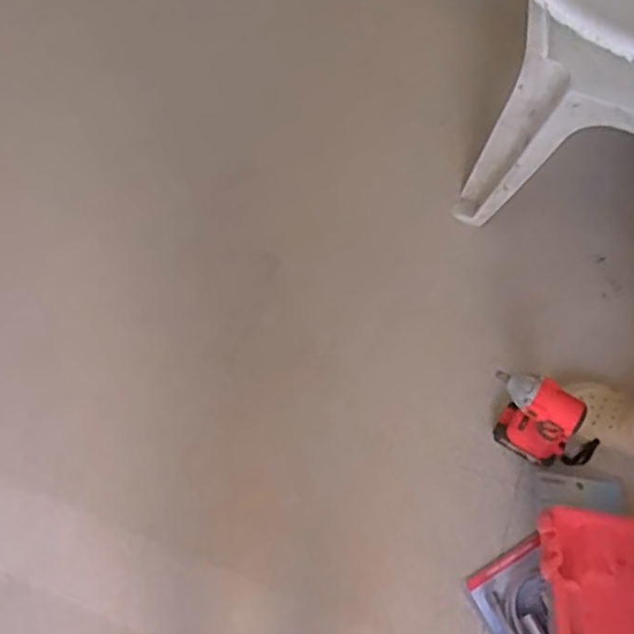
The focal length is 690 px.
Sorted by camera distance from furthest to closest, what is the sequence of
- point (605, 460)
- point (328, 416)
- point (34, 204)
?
point (34, 204)
point (328, 416)
point (605, 460)

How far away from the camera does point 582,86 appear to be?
42.35 inches

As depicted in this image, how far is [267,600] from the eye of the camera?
1.27 metres

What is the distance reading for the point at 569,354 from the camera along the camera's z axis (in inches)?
51.49

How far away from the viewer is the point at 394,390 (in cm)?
136.9

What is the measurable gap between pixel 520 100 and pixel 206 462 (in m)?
0.91

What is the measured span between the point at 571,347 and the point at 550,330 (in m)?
0.05

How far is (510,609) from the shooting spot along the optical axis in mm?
1160

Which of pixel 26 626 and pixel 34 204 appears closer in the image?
pixel 26 626

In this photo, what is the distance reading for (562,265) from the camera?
1.41m

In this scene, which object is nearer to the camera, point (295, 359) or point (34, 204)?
point (295, 359)

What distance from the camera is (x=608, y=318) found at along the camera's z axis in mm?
1341

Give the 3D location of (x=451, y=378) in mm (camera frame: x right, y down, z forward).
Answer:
(264, 114, 1343)

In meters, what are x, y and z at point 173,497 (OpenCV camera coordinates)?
(-0.269, 0.335, 1.381)

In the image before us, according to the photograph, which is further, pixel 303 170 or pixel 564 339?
pixel 303 170

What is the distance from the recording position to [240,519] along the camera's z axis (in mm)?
1346

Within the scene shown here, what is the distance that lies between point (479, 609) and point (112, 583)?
0.65 m

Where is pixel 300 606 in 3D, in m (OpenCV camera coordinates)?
(-0.023, 0.489, 1.250)

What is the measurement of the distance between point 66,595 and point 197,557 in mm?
235

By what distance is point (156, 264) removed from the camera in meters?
1.73

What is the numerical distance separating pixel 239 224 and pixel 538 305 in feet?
2.93

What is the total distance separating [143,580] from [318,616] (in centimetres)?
32.8

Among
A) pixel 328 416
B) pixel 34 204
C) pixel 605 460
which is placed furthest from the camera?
pixel 34 204
